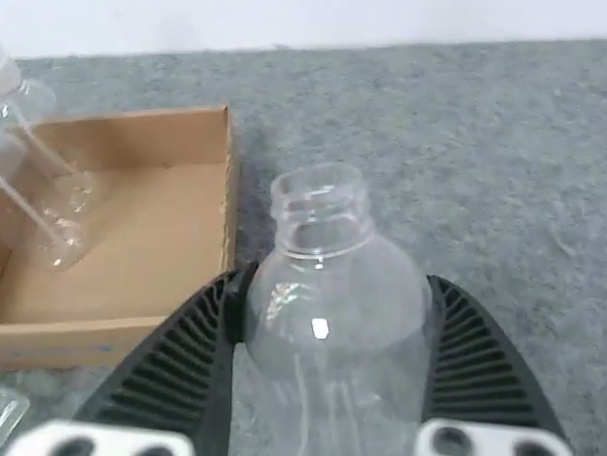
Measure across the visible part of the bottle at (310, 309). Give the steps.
True size ≈ 4.4 cm
Edges: (246, 309), (431, 309)
Apparent size = 431 - 246 = 185 px
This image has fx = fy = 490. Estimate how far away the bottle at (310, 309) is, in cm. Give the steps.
Depth = focal length × true size / apparent size = 490 × 4.4 / 185 = 11.7 cm
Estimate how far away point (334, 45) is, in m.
0.472
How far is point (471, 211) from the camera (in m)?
0.354
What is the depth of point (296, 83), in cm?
45.2
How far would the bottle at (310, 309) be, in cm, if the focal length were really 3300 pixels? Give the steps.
Depth = focal length × true size / apparent size = 3300 × 4.4 / 185 = 78.5 cm
